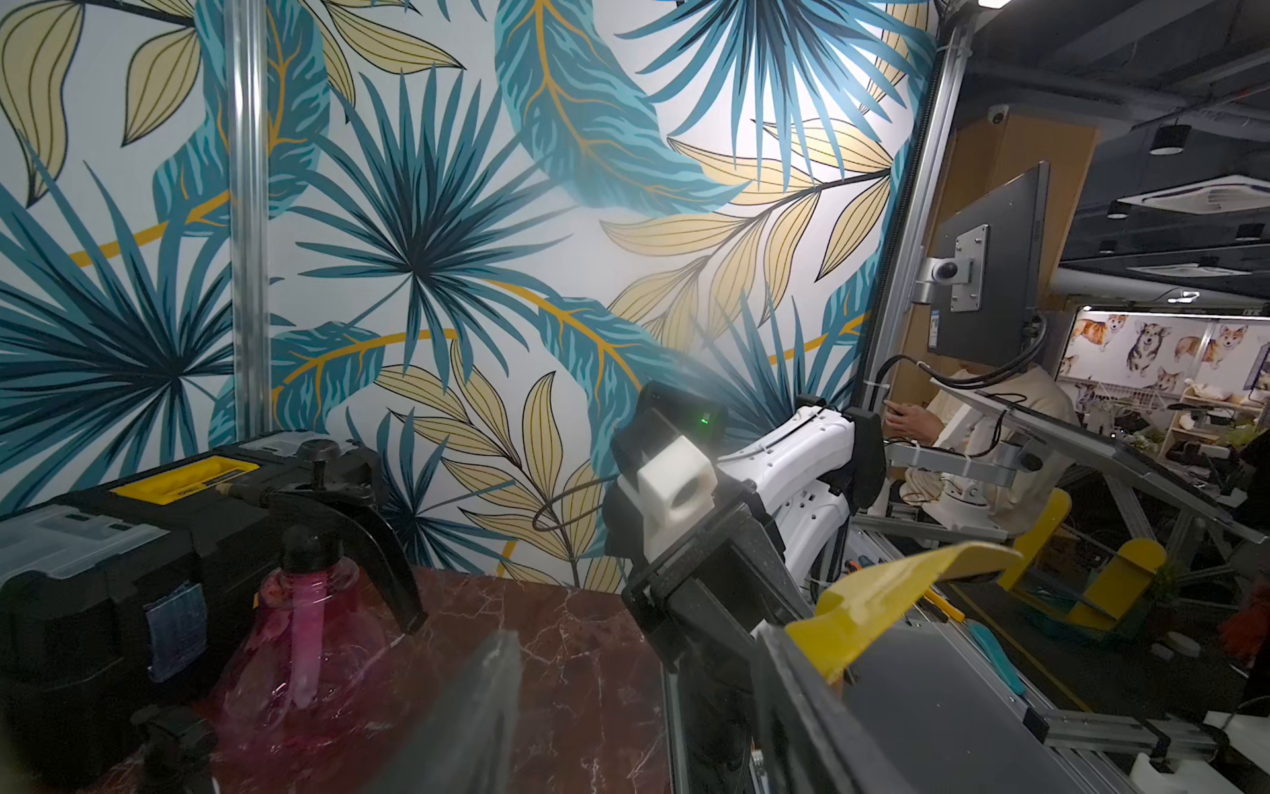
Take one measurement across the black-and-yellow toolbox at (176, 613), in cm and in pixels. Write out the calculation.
Actual size: about 24.8 cm
Edges: (134, 475), (201, 694)
Size in pixels = sqrt((201 - 134)^2 + (694 - 475)^2) = 229 px
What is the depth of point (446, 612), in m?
0.665
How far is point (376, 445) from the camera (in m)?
0.784
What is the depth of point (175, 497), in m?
0.507
